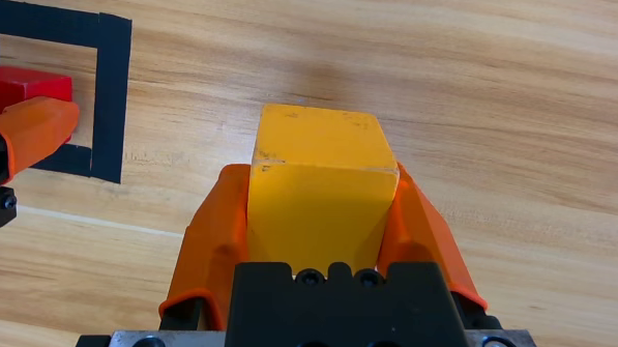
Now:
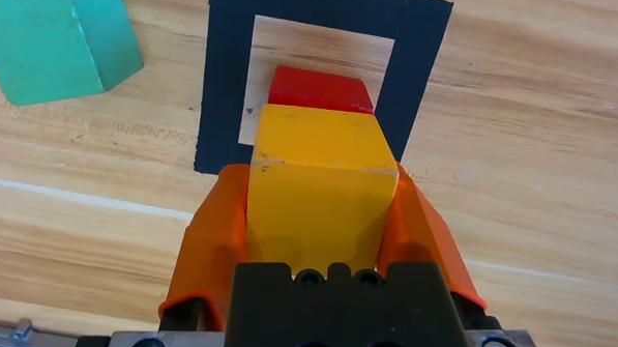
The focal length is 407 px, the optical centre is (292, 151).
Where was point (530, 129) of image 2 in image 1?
[216, 116]
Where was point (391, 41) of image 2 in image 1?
[95, 50]
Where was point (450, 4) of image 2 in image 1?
[130, 21]
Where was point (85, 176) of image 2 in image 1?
out of view
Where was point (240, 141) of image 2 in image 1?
hidden
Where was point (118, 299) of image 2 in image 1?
out of view
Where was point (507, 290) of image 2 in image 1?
hidden
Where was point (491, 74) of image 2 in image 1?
[173, 71]
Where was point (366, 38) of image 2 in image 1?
[77, 48]
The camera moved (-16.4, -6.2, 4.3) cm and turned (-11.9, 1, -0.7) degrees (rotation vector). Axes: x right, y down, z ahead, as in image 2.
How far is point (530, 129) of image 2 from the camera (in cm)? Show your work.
Match in image 1: (216, 116)
Lens distortion: small
Without the rotation = (216, 116) rotated by (11.9, -1, 0.7) degrees = (206, 27)
Disparity in x = 206 - 530 = -324 px
Pixels from centre = 206 - 292 = -86 px
Depth = (focal length * move right - pixels from centre * move ahead) / disparity = (407 * (-16.4) - (-86) * 4.3) / (-324) = (-6674.8 - (-369.8)) / (-324) = -6305 / (-324) = 19.5 cm
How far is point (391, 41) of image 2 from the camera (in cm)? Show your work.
Match in image 1: (95, 50)
Lens distortion: small
Without the rotation = (95, 50) rotated by (11.9, -1, 0.7) degrees = (72, -50)
Disparity in x = 72 - 391 = -319 px
Pixels from centre = 72 - 292 = -220 px
Depth = (focal length * move right - pixels from centre * move ahead) / disparity = (407 * (-16.4) - (-220) * 4.3) / (-319) = (-6674.8 - (-946)) / (-319) = -5728.8 / (-319) = 18.0 cm
